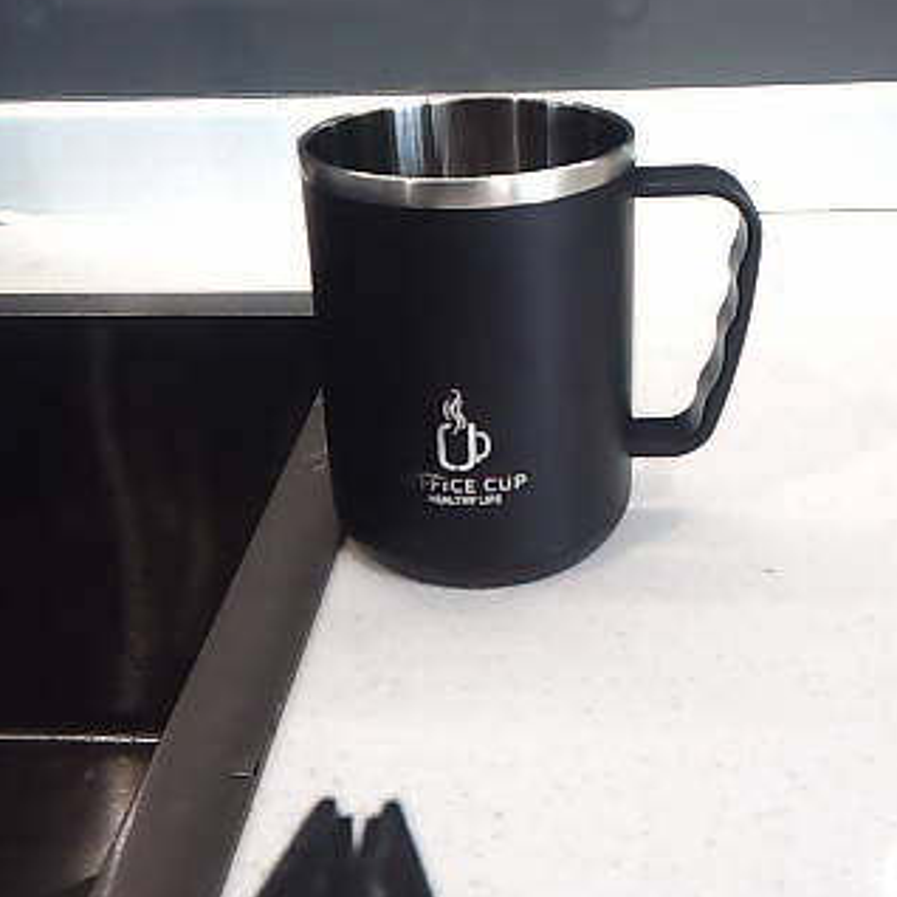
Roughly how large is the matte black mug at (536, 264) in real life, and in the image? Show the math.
Real size ≈ 12.4 cm
Endpoints: (522, 100), (563, 566)
Apparent size = sqrt((563 - 522)^2 + (566 - 100)^2) = 468 px
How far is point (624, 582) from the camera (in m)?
0.33
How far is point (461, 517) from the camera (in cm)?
31.7
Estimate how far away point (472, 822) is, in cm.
25.6
